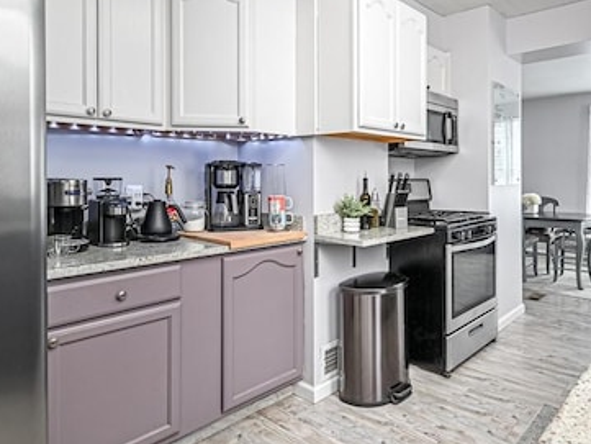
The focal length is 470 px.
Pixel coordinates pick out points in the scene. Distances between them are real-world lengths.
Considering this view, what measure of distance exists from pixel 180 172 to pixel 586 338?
3157 millimetres

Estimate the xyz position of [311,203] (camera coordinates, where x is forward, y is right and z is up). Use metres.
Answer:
(2.62, 0.11, 0.10)

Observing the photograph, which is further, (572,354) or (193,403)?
(572,354)

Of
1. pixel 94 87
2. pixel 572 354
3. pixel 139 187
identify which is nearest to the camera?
pixel 94 87

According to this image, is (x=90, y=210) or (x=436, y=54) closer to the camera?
(x=90, y=210)

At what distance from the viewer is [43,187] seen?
1353 mm

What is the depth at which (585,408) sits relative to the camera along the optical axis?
1.86 ft

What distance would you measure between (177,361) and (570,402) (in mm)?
1761

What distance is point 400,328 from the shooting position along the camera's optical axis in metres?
2.58

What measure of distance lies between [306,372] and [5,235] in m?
1.79

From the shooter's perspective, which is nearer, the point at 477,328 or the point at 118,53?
the point at 118,53

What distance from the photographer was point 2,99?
1266 millimetres

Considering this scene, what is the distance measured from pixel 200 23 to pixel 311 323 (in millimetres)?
1684

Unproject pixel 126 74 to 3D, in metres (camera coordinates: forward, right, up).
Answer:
(2.23, -0.76, 0.68)

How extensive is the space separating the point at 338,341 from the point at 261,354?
53 centimetres

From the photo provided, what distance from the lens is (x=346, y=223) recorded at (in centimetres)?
267

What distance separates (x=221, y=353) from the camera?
2.25 meters

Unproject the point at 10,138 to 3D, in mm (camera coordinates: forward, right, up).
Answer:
(1278, -708, 214)

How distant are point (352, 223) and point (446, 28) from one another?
2.05 meters

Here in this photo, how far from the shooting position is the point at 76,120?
2.09 meters

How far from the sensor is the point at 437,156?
11.8ft

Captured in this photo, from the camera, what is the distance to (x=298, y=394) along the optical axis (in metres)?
2.67

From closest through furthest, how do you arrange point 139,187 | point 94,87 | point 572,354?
point 94,87, point 139,187, point 572,354
